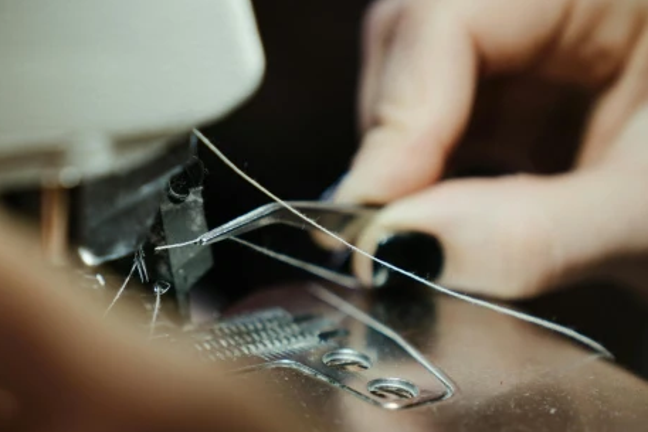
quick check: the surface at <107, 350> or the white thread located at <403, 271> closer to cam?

the surface at <107, 350>

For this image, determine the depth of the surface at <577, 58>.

27.0 cm

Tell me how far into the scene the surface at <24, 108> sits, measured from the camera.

14.4 cm

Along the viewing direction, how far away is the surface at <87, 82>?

14.6 cm

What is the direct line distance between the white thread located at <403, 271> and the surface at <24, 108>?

9.1 cm

